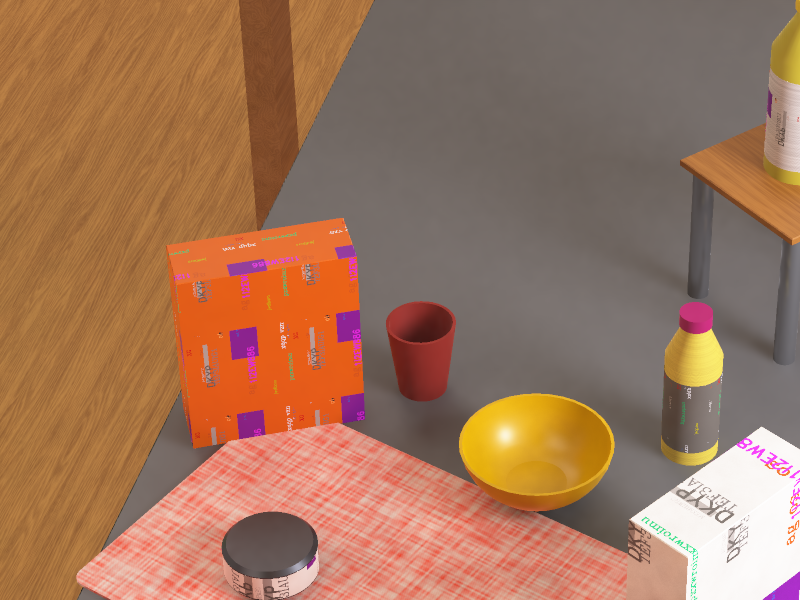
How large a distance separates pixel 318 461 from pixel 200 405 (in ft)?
0.399

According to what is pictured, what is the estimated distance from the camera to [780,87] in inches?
92.18

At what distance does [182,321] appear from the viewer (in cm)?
227.0

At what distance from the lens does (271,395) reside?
2.345m

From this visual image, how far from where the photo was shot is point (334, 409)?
2.372 m

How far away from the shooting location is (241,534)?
2213mm

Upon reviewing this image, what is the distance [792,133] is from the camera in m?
2.361

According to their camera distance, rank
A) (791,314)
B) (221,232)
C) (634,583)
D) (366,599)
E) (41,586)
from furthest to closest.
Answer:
(221,232) > (41,586) > (791,314) > (366,599) > (634,583)

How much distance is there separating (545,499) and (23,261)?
66.81 inches

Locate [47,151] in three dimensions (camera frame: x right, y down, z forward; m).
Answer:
(-0.560, -0.236, 3.986)

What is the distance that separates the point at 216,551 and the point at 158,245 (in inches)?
61.94

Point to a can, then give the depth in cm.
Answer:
(270, 556), 219.0 cm

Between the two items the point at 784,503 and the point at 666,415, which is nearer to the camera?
the point at 784,503

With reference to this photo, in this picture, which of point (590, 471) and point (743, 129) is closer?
point (590, 471)

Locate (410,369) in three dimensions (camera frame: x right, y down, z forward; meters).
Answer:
(0.010, 0.066, 2.379)

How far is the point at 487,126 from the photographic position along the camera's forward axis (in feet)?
9.114

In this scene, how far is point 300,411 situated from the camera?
2.364 m

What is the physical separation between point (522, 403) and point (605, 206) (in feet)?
1.278

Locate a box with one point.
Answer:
(267, 331)
